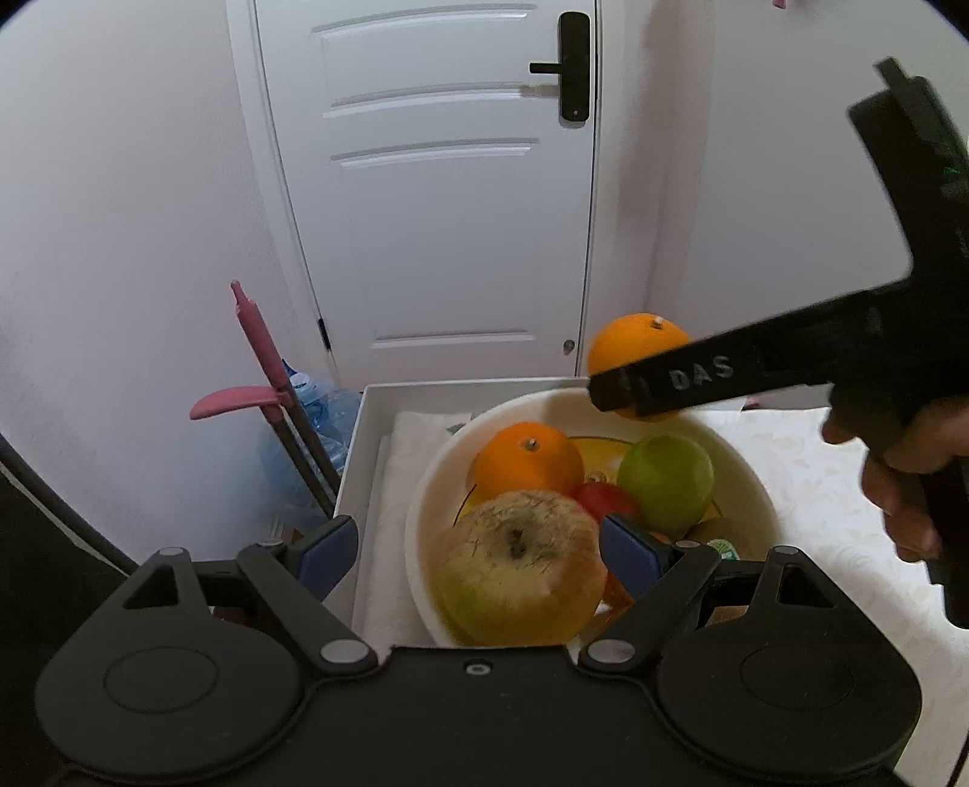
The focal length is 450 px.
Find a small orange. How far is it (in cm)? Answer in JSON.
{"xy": [530, 454], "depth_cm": 22.7}
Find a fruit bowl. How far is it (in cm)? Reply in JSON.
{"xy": [604, 435], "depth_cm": 28.1}
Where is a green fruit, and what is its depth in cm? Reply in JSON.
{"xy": [667, 474], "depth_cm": 21.1}
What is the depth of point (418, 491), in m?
0.231
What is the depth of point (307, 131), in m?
0.849
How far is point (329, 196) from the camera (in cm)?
97.6
